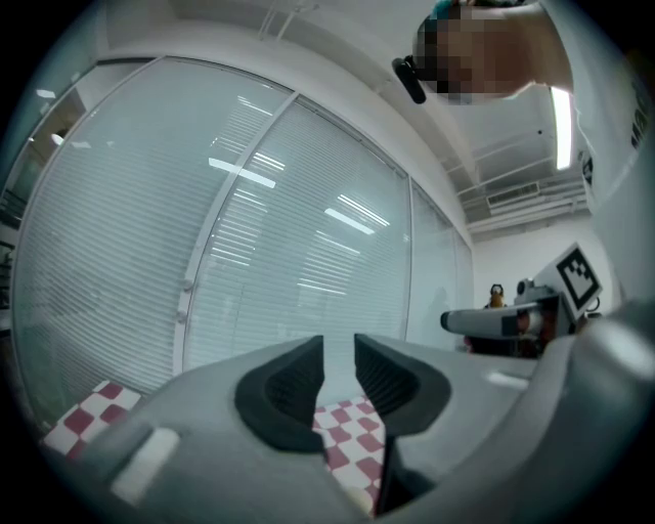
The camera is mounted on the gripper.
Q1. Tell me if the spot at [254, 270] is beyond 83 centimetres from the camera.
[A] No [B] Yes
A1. [A] No

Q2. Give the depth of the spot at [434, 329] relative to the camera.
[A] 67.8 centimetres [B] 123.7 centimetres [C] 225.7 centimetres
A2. [B] 123.7 centimetres

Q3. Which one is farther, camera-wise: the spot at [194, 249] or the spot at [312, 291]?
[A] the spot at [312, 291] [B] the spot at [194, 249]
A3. [A] the spot at [312, 291]

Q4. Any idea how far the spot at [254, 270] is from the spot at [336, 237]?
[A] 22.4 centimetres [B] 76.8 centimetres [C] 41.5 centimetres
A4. [C] 41.5 centimetres

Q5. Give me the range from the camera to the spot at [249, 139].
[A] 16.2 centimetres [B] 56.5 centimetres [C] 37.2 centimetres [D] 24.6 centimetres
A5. [B] 56.5 centimetres

